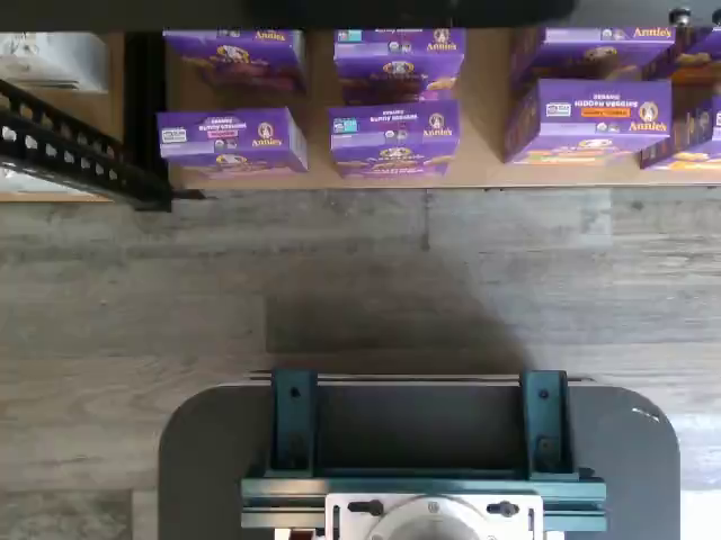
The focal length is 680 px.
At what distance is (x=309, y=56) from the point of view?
899mm

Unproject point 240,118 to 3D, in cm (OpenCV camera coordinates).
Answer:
(-13.8, -17.4, 72.4)

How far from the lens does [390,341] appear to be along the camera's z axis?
3.288ft

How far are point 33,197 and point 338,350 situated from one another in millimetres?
479

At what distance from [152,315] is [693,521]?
2.785 ft

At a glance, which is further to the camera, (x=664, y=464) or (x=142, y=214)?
(x=142, y=214)

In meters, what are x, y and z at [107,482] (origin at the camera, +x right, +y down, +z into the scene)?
(-0.390, 0.297, 1.016)

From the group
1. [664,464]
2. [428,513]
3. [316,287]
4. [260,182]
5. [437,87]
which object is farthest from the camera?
[316,287]

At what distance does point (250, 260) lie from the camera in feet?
3.308

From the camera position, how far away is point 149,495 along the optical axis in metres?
1.014

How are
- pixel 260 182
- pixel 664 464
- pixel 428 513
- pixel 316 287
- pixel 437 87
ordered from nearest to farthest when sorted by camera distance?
pixel 428 513, pixel 664 464, pixel 437 87, pixel 260 182, pixel 316 287

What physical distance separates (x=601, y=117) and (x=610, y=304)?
14.20 inches

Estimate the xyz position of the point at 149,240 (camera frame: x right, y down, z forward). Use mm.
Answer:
(-328, -63, 1012)

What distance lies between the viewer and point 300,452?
0.642 metres

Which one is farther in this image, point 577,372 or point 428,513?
point 577,372

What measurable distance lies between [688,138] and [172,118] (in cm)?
57.6

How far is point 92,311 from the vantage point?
40.00 inches

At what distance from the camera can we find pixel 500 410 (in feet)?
2.209

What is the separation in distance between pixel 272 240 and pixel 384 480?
49.8 centimetres

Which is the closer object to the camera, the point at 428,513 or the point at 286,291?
the point at 428,513

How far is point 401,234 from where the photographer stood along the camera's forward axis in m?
1.002

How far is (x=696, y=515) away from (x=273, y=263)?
0.721 meters

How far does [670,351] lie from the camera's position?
3.260 ft
